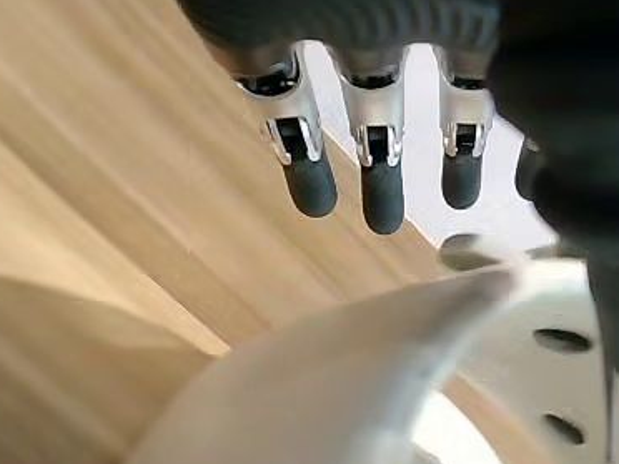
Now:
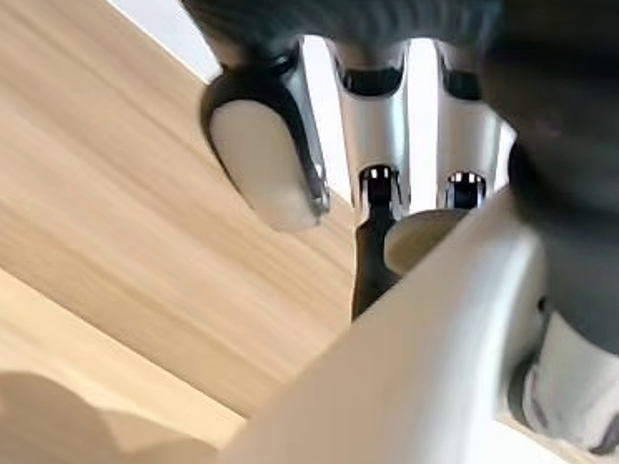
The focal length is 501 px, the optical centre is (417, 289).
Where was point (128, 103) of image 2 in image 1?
[345, 229]
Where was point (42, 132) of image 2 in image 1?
[284, 248]
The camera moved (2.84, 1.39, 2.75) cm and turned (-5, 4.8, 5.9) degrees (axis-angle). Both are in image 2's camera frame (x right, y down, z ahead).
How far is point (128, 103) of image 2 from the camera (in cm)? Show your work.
Same point in image 1: (345, 229)
Lens distortion: small
With the camera's turn undone = (345, 229) rotated by (5, -4.8, -5.9) degrees = (292, 193)
Shift in x = 292 - 128 = 164 px
Pixels from centre = 292 - 417 = -125 px
Depth = (focal length * move right - pixels from centre * move ahead) / shift = (501 * 2.84 - (-125) * 2.75) / 164 = (1422.84 - (-343.75)) / 164 = 1766.59 / 164 = 10.8 cm
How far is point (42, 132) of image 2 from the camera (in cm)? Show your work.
Same point in image 1: (284, 248)
Lens distortion: small
With the camera's turn undone = (284, 248) rotated by (5, -4.8, -5.9) degrees = (230, 219)
Shift in x = 230 - 42 = 188 px
Pixels from centre = 230 - 417 = -187 px
Depth = (focal length * move right - pixels from centre * move ahead) / shift = (501 * 2.84 - (-187) * 2.75) / 188 = (1422.84 - (-514.25)) / 188 = 1937.09 / 188 = 10.3 cm
